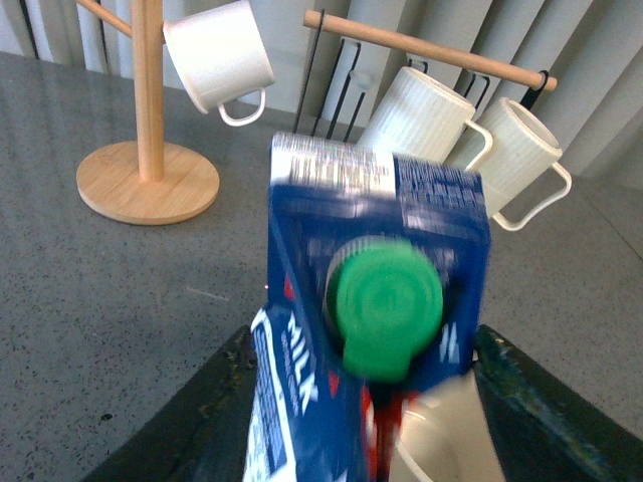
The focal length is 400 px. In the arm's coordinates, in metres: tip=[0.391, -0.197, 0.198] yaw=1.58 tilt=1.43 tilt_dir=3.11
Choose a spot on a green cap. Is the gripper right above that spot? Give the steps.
Green cap: at (384, 301)
Spot straight below the gripper: (356, 331)
Offset right in the picture ≈ 0.002 m
Offset up in the picture ≈ -0.003 m
Picture right, in the arm's axes = (cos(yaw), sin(yaw)) = (cos(1.58), sin(1.58)) = (-0.009, 1.000)
Picture up, in the arm's axes = (-sin(yaw), cos(yaw)) = (-1.000, -0.009)
Move = offset right * picture right + offset up * picture up = 0.002 * (-0.009, 1.000) + (-0.003) * (-1.000, -0.009) = (0.003, 0.002) m
New position = tip + move = (0.391, -0.197) + (0.003, 0.002) = (0.394, -0.195) m
Length of the move = sqrt(0.003^2 + 0.002^2) = 0.004 m
Lined up (within 0.02 m)? 0.004 < 0.02, so yes
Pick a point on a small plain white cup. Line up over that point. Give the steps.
Small plain white cup: at (217, 55)
Spot straight below the gripper: (356, 331)
Offset right in the picture ≈ -0.086 m
Offset up in the picture ≈ 0.257 m
Picture right, in the arm's axes = (cos(yaw), sin(yaw)) = (cos(1.58), sin(1.58)) = (-0.009, 1.000)
Picture up, in the arm's axes = (-sin(yaw), cos(yaw)) = (-1.000, -0.009)
Move = offset right * picture right + offset up * picture up = -0.086 * (-0.009, 1.000) + 0.257 * (-1.000, -0.009) = (-0.256, -0.088) m
New position = tip + move = (0.391, -0.197) + (-0.256, -0.088) = (0.135, -0.285) m
Length of the move = sqrt((-0.256)^2 + (-0.088)^2) = 0.271 m
Lined up before moving (within 0.02 m)? 0.271 >= 0.02, so no
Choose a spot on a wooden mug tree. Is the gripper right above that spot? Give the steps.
Wooden mug tree: at (150, 150)
Spot straight below the gripper: (356, 331)
Offset right in the picture ≈ -0.137 m
Offset up in the picture ≈ 0.274 m
Picture right, in the arm's axes = (cos(yaw), sin(yaw)) = (cos(1.58), sin(1.58)) = (-0.009, 1.000)
Picture up, in the arm's axes = (-sin(yaw), cos(yaw)) = (-1.000, -0.009)
Move = offset right * picture right + offset up * picture up = -0.137 * (-0.009, 1.000) + 0.274 * (-1.000, -0.009) = (-0.273, -0.139) m
New position = tip + move = (0.391, -0.197) + (-0.273, -0.139) = (0.118, -0.336) m
Length of the move = sqrt((-0.273)^2 + (-0.139)^2) = 0.306 m
Lined up (within 0.02 m)? 0.306 >= 0.02, so no
